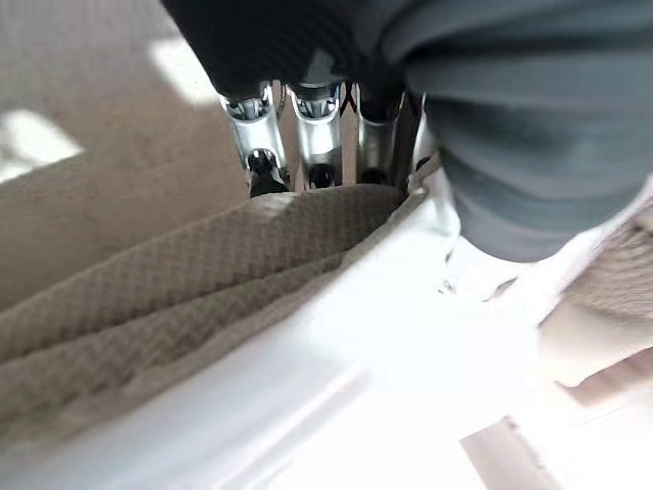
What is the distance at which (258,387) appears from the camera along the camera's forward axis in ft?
0.227

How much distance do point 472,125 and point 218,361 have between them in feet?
0.222

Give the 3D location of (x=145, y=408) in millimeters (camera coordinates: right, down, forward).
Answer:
(-36, 28, 62)

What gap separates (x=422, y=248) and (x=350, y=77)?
0.143ft

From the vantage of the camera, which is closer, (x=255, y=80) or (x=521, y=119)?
(x=521, y=119)

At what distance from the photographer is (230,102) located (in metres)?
0.101

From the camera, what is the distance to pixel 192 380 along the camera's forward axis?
2.53 inches

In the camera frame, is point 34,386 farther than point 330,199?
No

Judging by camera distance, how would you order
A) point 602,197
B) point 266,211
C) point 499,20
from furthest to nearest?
point 266,211 > point 602,197 > point 499,20

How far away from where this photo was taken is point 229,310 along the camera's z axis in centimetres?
7.6

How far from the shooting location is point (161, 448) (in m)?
0.062

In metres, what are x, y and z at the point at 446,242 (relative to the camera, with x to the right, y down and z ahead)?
(0.029, -0.005, 0.083)

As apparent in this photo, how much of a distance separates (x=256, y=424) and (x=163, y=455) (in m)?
0.018

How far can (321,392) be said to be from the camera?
0.258 feet

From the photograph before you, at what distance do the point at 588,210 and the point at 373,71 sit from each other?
0.054 metres

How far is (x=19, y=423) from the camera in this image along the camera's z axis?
0.060 metres

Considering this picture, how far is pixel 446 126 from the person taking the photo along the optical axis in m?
0.063

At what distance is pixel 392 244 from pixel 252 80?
54 mm

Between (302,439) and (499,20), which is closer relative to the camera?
(499,20)

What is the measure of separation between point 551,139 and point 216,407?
79 mm

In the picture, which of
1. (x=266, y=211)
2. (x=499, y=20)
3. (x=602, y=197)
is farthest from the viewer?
(x=266, y=211)

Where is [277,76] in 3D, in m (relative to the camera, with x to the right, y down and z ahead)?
(-0.014, -0.045, 0.077)

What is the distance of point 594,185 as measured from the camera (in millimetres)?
60
